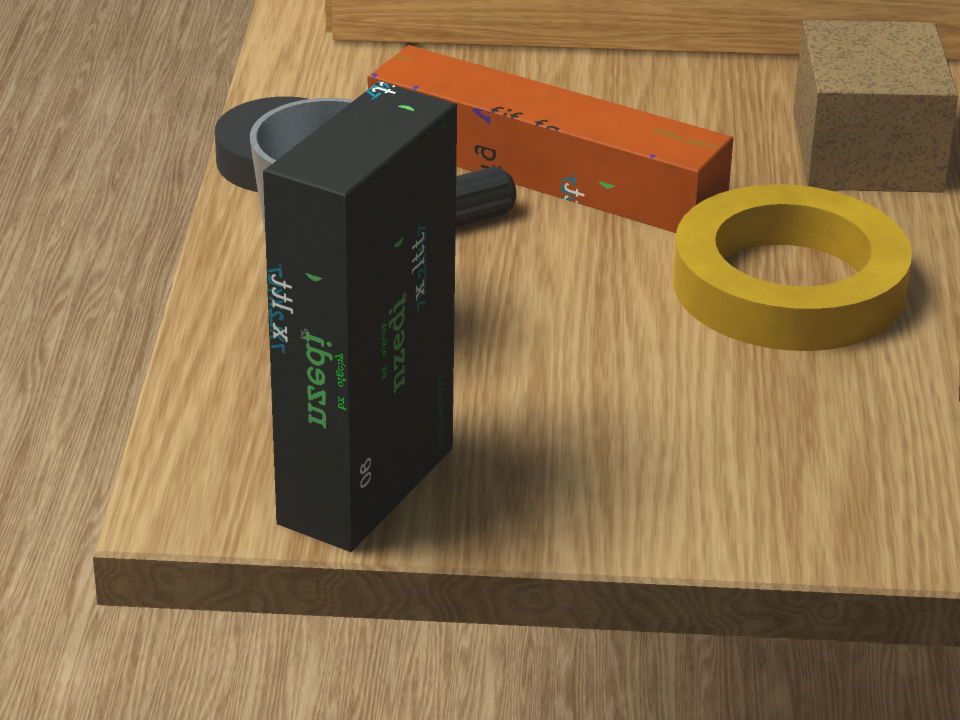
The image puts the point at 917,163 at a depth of 1.27 m.
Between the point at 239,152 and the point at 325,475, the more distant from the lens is the point at 239,152.
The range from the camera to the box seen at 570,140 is 1.25 m.
